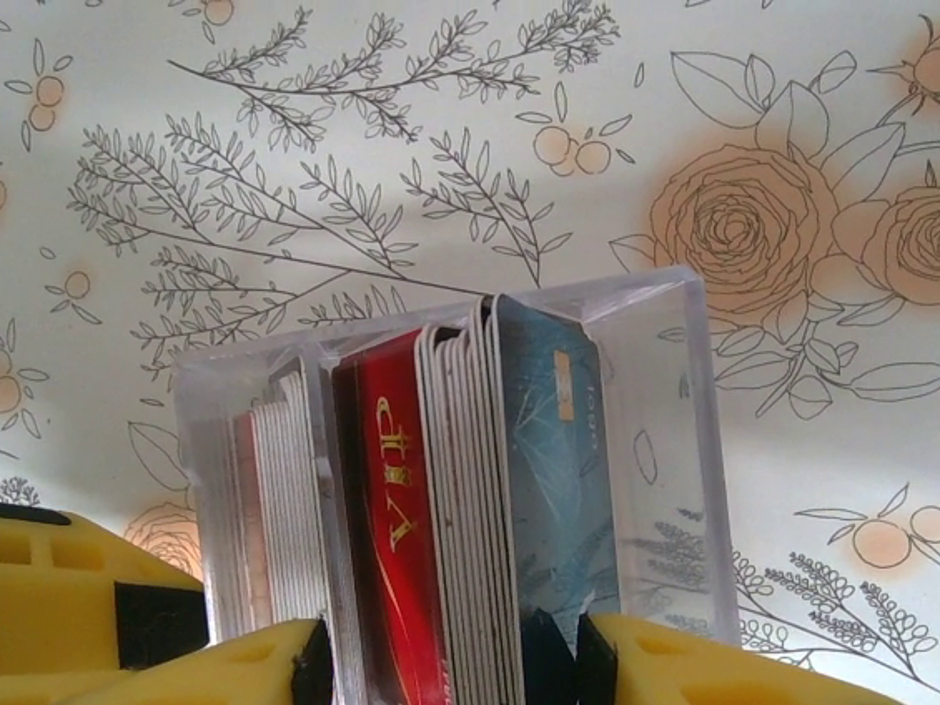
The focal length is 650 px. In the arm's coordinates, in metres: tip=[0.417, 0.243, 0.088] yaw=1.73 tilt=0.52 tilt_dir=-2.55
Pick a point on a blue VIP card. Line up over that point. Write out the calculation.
Blue VIP card: at (553, 433)
Going straight down, the gripper lands at: (454, 645)
Gap right in the picture ≈ 0.014 m
Gap up in the picture ≈ 0.030 m
Picture right, in the arm's axes = (cos(yaw), sin(yaw)) = (cos(1.73), sin(1.73)) = (-0.159, 0.987)
Picture up, in the arm's axes = (-sin(yaw), cos(yaw)) = (-0.987, -0.159)
Move = gap right × picture right + gap up × picture up = 0.014 × (-0.159, 0.987) + 0.030 × (-0.987, -0.159) = (-0.032, 0.009) m
New position = tip + move = (0.417, 0.243) + (-0.032, 0.009) = (0.385, 0.252) m
Distance to move = √((-0.032)² + 0.009²) = 0.033 m
Lined up to begin with (within 0.02 m)? 0.033 ≥ 0.02, so no
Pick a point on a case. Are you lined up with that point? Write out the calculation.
Case: at (646, 320)
Going straight down, the gripper lands at: (454, 645)
Gap right in the picture ≈ 0.032 m
Gap up in the picture ≈ 0.056 m
Picture right, in the arm's axes = (cos(yaw), sin(yaw)) = (cos(1.73), sin(1.73)) = (-0.159, 0.987)
Picture up, in the arm's axes = (-sin(yaw), cos(yaw)) = (-0.987, -0.159)
Move = gap right × picture right + gap up × picture up = 0.032 × (-0.159, 0.987) + 0.056 × (-0.987, -0.159) = (-0.060, 0.023) m
New position = tip + move = (0.417, 0.243) + (-0.060, 0.023) = (0.357, 0.266) m
Distance to move = √((-0.060)² + 0.023²) = 0.064 m
Lined up (within 0.02 m)? 0.064 ≥ 0.02, so no
